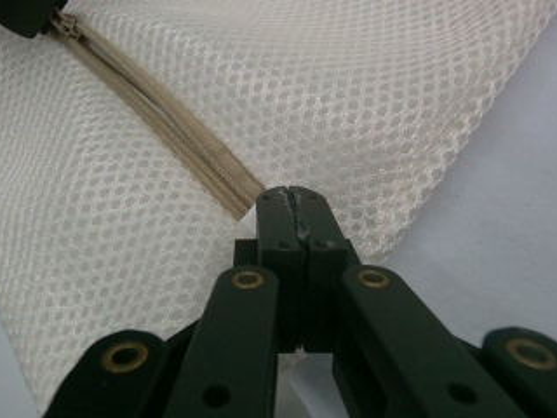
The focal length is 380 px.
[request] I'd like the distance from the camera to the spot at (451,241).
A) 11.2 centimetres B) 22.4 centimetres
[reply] A)
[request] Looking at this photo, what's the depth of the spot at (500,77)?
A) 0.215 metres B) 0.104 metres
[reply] B)
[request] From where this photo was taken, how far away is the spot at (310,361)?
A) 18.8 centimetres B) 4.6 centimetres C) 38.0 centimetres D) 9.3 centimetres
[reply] D)
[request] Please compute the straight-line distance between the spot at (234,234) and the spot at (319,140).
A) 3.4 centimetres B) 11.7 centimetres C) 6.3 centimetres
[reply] A)
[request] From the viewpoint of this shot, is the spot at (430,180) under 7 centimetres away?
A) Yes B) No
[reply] B)
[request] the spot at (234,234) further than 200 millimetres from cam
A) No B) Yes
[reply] A)
